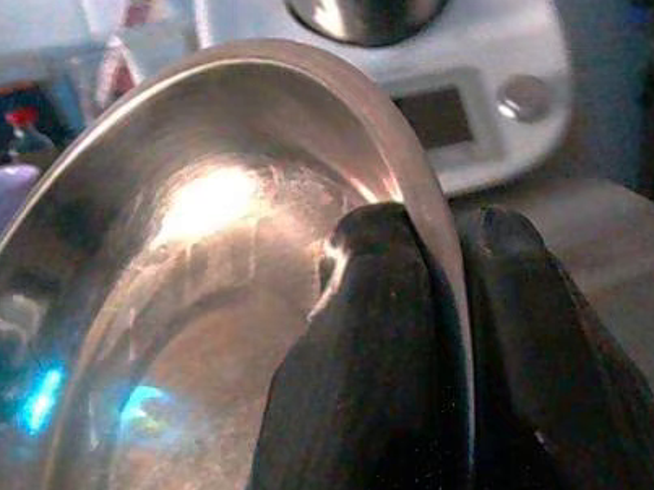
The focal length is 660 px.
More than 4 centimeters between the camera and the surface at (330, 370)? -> Yep
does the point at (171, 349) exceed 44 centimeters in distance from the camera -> Nope
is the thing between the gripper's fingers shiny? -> yes, it's shiny
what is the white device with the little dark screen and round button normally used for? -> it looks like a kitchen scale, which is normally used for weighing things.
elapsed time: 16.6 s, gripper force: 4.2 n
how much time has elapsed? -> 16.6 s
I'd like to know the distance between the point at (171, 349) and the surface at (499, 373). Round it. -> 13 centimeters
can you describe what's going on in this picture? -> a gripper with black fingers is pinching the rim of a shiny metal bowl. behind it there's a white device with a small dark screen and a round button, with another metal container on top. some blurry items, including something with a red top, are off to the left.
